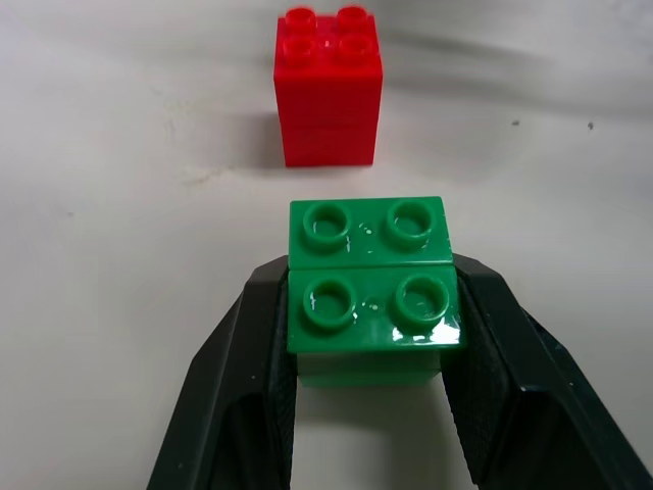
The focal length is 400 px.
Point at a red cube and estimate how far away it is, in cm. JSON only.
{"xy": [328, 60], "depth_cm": 11.6}
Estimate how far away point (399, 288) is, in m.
0.073
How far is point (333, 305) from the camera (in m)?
0.075
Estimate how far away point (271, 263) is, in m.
0.091
